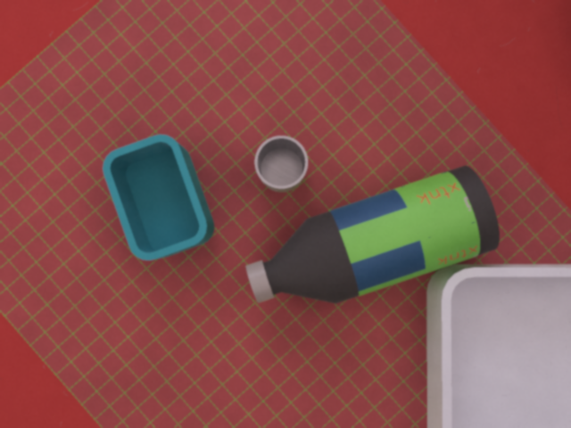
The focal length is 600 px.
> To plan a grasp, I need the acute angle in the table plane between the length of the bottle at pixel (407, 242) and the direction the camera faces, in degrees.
72
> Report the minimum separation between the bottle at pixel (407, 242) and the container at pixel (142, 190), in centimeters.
4
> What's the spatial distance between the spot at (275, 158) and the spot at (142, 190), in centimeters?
11
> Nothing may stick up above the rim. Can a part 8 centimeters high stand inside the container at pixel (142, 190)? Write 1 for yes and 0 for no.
0
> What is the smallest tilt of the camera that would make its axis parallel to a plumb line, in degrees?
2
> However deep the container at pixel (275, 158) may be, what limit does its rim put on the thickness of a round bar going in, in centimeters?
4
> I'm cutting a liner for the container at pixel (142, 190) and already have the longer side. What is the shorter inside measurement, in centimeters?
5
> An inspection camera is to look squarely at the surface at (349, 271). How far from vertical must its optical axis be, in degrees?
20
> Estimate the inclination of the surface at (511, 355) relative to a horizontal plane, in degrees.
0
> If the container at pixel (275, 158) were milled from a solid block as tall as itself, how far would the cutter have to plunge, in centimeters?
5
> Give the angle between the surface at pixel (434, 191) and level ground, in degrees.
43
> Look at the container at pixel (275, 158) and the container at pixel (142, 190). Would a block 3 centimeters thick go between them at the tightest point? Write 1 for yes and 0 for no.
1
